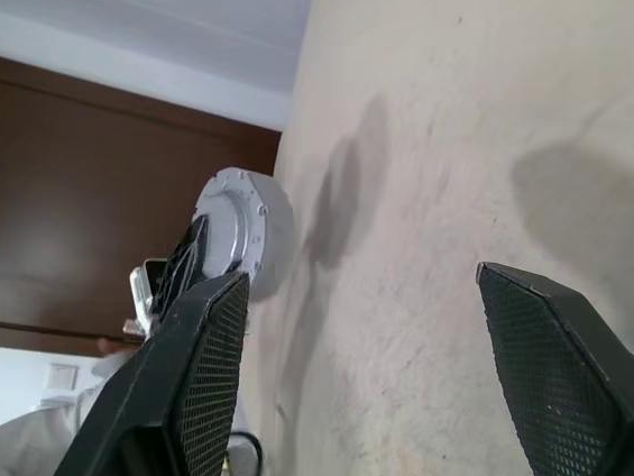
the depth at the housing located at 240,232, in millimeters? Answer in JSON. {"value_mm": 266}
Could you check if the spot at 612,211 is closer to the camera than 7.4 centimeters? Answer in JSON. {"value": false}
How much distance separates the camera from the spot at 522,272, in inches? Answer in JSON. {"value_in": 3.6}
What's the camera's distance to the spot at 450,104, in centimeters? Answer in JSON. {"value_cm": 20.1}
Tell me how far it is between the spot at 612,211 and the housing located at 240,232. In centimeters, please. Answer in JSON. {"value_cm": 19.8}
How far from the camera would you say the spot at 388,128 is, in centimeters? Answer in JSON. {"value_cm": 27.4}
